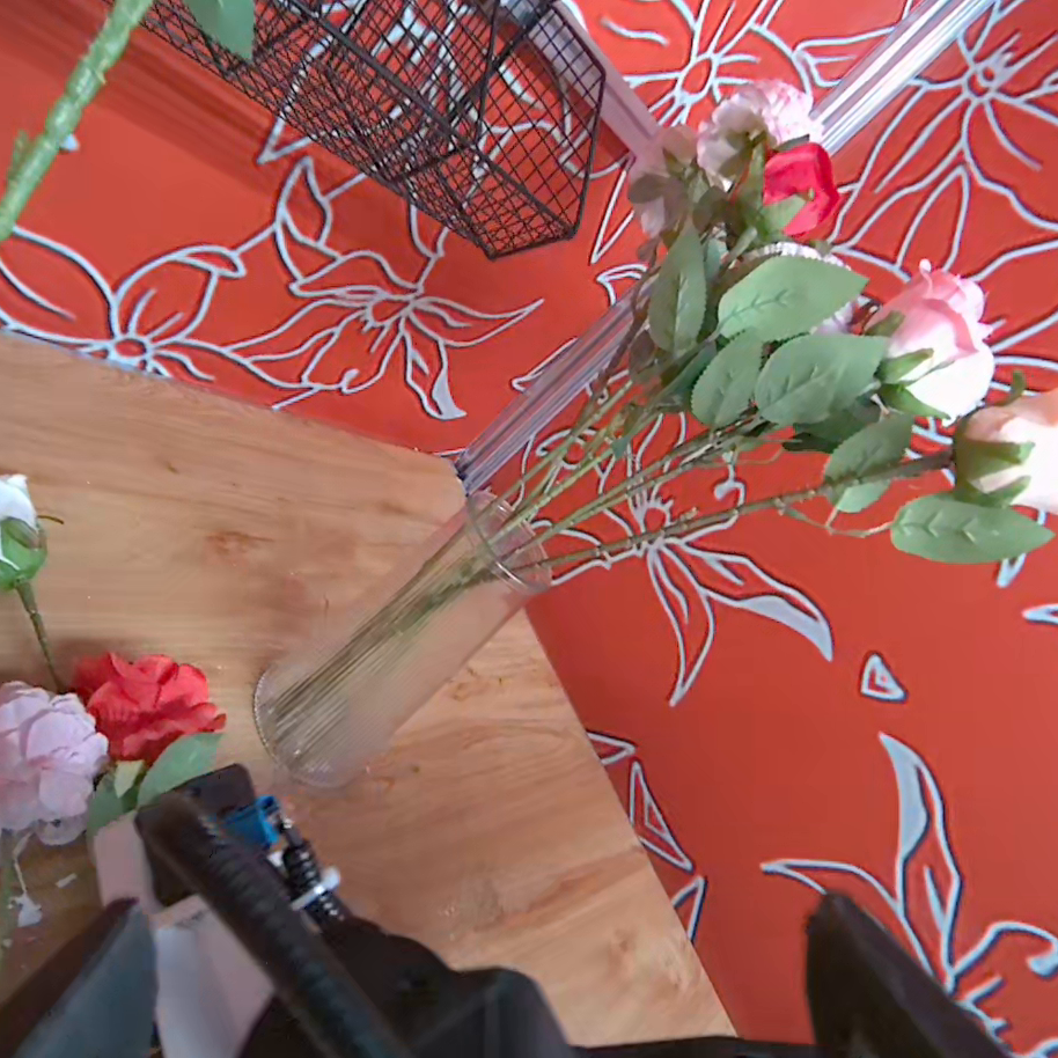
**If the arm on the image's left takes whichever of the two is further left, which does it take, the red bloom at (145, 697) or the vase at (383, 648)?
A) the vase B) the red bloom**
B)

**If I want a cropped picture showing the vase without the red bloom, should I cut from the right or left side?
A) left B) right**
A)

